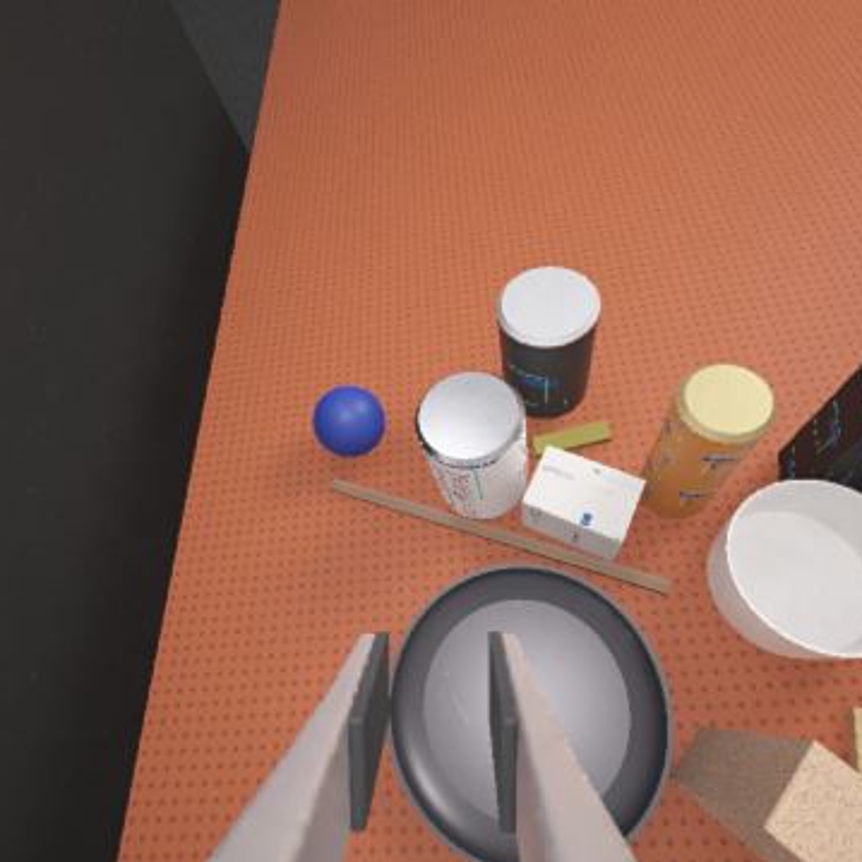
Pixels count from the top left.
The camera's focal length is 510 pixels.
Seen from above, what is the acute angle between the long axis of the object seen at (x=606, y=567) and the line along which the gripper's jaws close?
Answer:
about 20 deg
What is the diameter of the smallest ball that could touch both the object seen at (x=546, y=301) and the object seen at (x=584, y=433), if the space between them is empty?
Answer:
about 1.4 centimeters
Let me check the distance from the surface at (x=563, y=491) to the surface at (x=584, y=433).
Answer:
about 8.6 centimeters
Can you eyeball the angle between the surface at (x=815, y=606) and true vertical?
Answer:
about 90 deg
